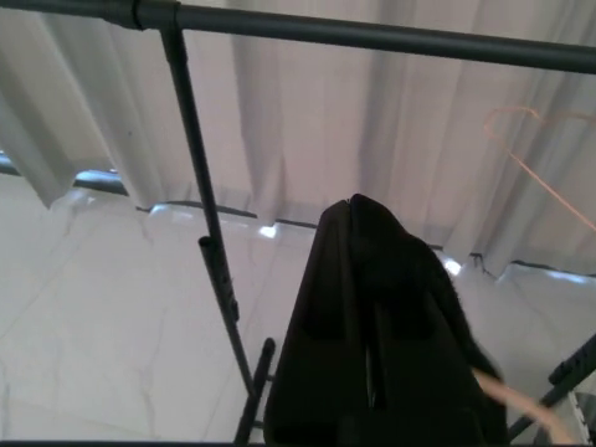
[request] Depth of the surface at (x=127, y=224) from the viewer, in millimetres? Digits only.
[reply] 1747
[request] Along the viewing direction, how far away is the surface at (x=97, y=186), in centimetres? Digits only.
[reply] 187.8
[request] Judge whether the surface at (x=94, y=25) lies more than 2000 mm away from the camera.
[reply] no
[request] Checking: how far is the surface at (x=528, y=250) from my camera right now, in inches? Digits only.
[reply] 59.5
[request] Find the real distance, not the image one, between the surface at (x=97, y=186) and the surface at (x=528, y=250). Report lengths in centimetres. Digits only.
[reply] 187.1
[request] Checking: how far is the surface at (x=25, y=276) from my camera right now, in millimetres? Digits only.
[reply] 1578
